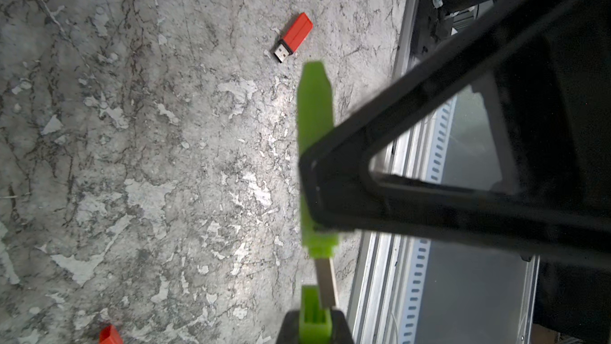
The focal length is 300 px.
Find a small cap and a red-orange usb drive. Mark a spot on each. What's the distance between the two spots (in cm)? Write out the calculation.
Small cap: pixel (110, 341), depth ≈ 20.2 cm
Red-orange usb drive: pixel (287, 45), depth ≈ 28.1 cm
Offset across the image ≈ 24.0 cm
Depth offset = 28.1 - 20.2 = 7.9 cm
Straight-line distance = √(offset across the image² + depth offset²) = √(24.0² + 7.9²) = 25.3 cm
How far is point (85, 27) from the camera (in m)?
0.20
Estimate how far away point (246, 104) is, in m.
0.27
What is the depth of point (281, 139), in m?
0.29
